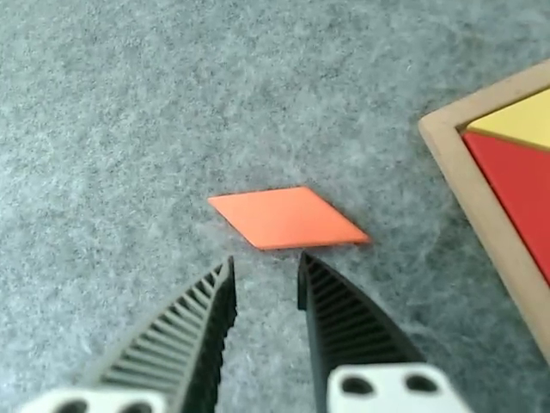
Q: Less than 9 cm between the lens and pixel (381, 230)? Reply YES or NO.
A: NO.
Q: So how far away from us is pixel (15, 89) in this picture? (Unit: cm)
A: Approximately 25.0 cm.
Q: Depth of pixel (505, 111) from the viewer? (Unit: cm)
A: Approximately 14.4 cm.
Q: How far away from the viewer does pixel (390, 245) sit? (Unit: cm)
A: Approximately 15.1 cm.
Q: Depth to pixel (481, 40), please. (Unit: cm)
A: Approximately 15.9 cm.
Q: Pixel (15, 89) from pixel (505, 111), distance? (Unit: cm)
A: Approximately 27.7 cm.
